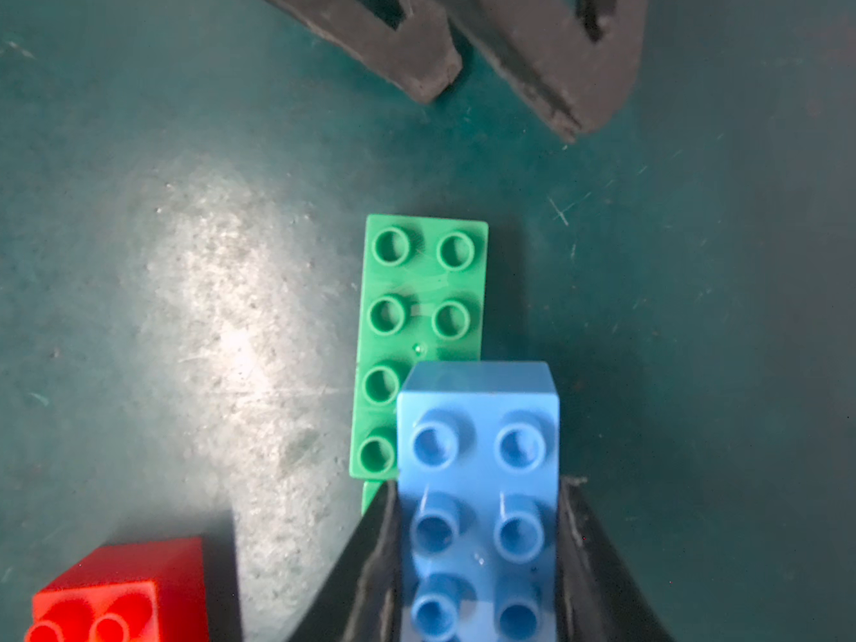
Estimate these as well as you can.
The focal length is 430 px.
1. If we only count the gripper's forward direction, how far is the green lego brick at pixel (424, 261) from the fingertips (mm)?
37 mm
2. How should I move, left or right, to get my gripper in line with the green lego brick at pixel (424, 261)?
Left
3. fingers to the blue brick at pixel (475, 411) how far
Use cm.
3.0 cm
